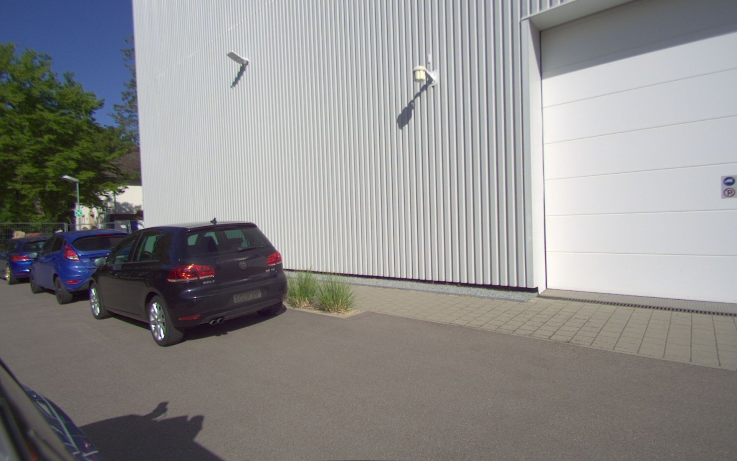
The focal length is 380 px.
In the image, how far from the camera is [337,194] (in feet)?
29.5

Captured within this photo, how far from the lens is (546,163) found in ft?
21.5

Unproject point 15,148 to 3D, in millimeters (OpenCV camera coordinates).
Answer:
(-24135, -5417, 26640)

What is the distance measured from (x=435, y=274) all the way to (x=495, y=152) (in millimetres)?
2415

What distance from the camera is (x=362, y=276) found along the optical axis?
8.79 meters

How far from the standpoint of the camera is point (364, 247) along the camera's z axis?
8.49m

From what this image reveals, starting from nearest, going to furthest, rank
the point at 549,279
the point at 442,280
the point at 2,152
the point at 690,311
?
the point at 690,311 < the point at 549,279 < the point at 442,280 < the point at 2,152

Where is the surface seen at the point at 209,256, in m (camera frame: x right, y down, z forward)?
(-1.84, 0.32, 4.59)

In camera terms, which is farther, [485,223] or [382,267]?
[382,267]

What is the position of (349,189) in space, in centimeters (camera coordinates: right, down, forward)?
(-31, -87, 873)

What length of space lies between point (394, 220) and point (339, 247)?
1707 mm

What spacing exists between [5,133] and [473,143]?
3503 cm

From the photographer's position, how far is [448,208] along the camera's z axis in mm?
7114

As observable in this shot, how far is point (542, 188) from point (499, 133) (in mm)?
1185

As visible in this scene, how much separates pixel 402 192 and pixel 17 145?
92.7 feet

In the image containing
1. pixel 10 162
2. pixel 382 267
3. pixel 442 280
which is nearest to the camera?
pixel 442 280

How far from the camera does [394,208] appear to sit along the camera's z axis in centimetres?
794

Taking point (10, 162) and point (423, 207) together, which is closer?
point (423, 207)

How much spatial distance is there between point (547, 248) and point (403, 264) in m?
2.68

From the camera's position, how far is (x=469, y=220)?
271 inches

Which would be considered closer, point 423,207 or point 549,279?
point 549,279

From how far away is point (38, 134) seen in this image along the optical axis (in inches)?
1181

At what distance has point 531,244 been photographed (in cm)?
616
